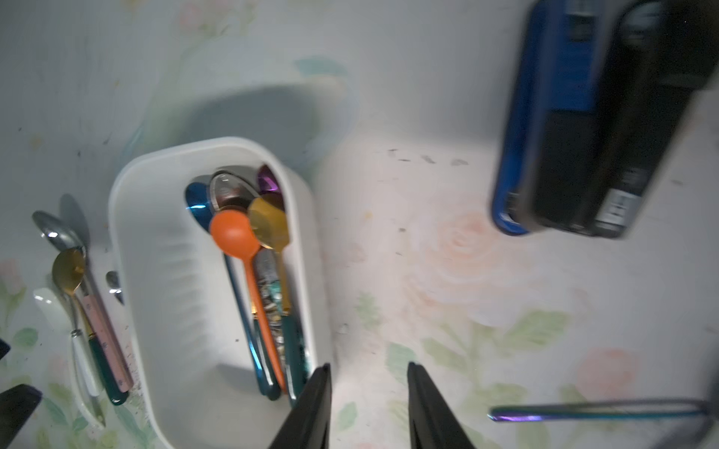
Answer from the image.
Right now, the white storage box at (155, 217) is 10 in from the gripper tips.
